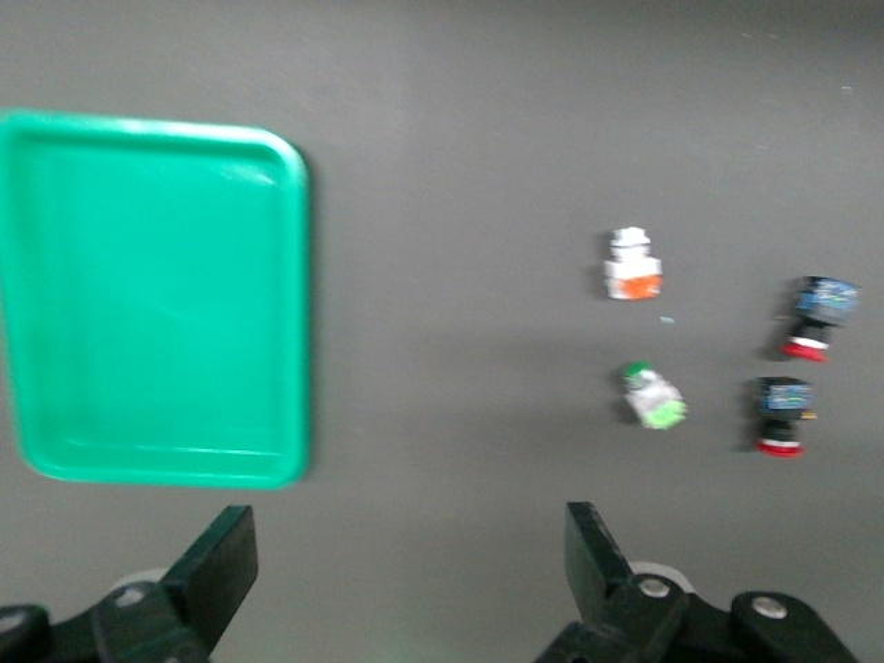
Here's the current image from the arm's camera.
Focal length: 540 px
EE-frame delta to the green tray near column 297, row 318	Left 123 mm; up 51 mm; forward 321 mm
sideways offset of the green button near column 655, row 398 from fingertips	Right 209 mm
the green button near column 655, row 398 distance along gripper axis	344 mm
